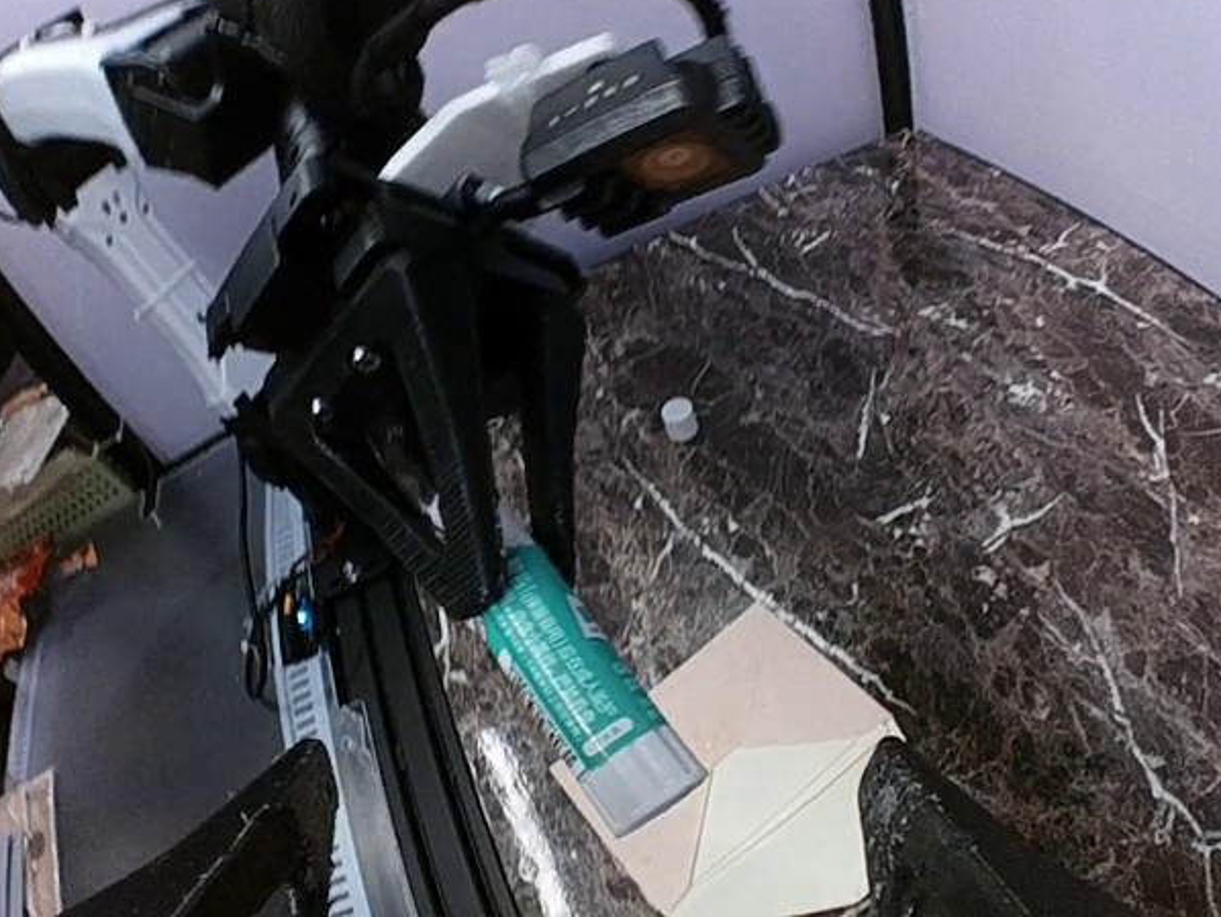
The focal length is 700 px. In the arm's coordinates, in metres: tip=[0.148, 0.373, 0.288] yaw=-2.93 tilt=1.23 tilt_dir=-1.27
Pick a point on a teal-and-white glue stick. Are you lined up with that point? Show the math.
Teal-and-white glue stick: pixel (625, 754)
Where the gripper would land if it went straight down: (645, 828)
Offset right in the image ≈ -0.003 m
Offset up in the image ≈ 0.014 m
Image right, in the arm's axes = (cos(yaw), sin(yaw)) = (cos(-2.93), sin(-2.93)) = (-0.978, -0.210)
Image up, in the arm's axes = (-sin(yaw), cos(yaw)) = (0.210, -0.978)
Move = offset right × image right + offset up × image up = -0.003 × (-0.978, -0.210) + 0.014 × (0.210, -0.978) = (0.006, -0.013) m
New position = tip + move = (0.148, 0.373) + (0.006, -0.013) = (0.154, 0.360) m
Distance to move = √(0.006² + (-0.013)²) = 0.014 m
Lined up (within 0.02 m)? 0.014 < 0.02, so yes
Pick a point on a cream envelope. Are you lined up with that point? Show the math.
Cream envelope: pixel (762, 707)
Where the gripper would land if it went straight down: (645, 828)
Offset right in the image ≈ 0.022 m
Offset up in the image ≈ 0.113 m
Image right, in the arm's axes = (cos(yaw), sin(yaw)) = (cos(-2.93), sin(-2.93)) = (-0.978, -0.210)
Image up, in the arm's axes = (-sin(yaw), cos(yaw)) = (0.210, -0.978)
Move = offset right × image right + offset up × image up = 0.022 × (-0.978, -0.210) + 0.113 × (0.210, -0.978) = (0.002, -0.115) m
New position = tip + move = (0.148, 0.373) + (0.002, -0.115) = (0.150, 0.258) m
Distance to move = √(0.002² + (-0.115)²) = 0.115 m
Lined up (within 0.02 m)? 0.115 ≥ 0.02, so no
